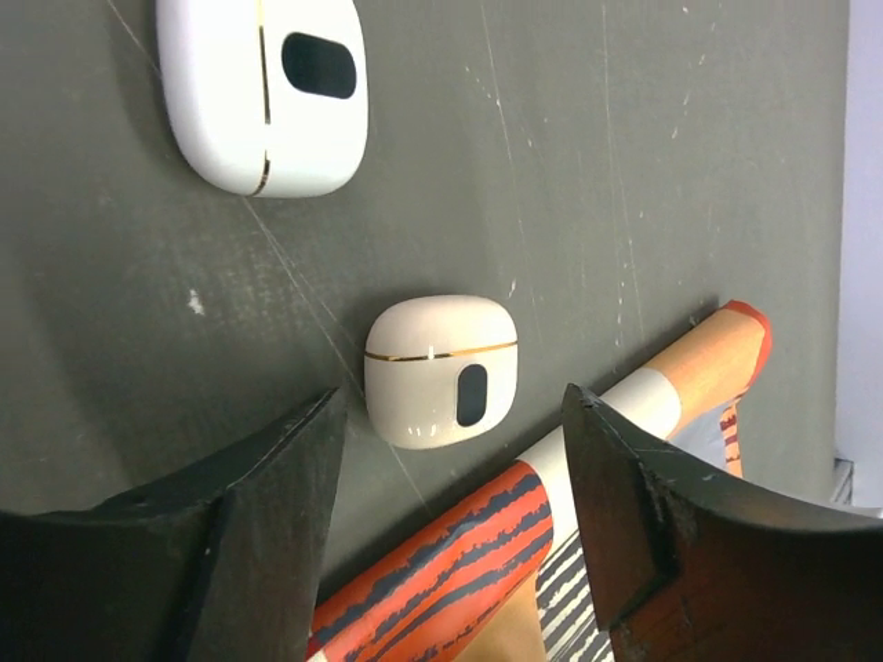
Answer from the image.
distance camera to the cream charging case located at (x=439, y=352) (inches)	5.9
